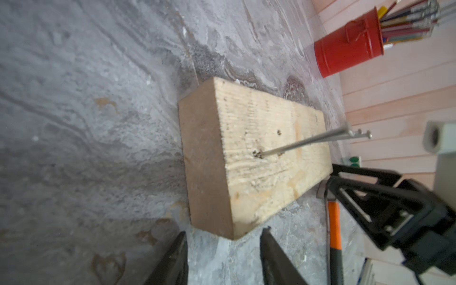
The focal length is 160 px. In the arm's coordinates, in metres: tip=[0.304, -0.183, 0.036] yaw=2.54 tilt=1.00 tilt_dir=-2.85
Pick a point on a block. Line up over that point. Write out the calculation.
Block: pixel (235, 121)
Spot straight below the gripper: (202, 229)
Offset right in the image ≈ -0.011 m, ignoring height (the point only appears right of the landing spot because of the viewpoint)
Offset up in the image ≈ 0.059 m
Image right, in the arm's axes = (cos(yaw), sin(yaw)) = (cos(2.54), sin(2.54)) = (-0.824, 0.566)
Image up, in the arm's axes = (-sin(yaw), cos(yaw)) = (-0.566, -0.824)
Move = offset right · image right + offset up · image up = -0.011 · (-0.824, 0.566) + 0.059 · (-0.566, -0.824) = (-0.024, -0.055) m
Target = tip + move = (0.304, -0.183) + (-0.024, -0.055) = (0.280, -0.238) m
Distance to move = √((-0.024)² + (-0.055)²) = 0.060 m
Lined up before the move (within 0.02 m)? 0.060 ≥ 0.02, so no
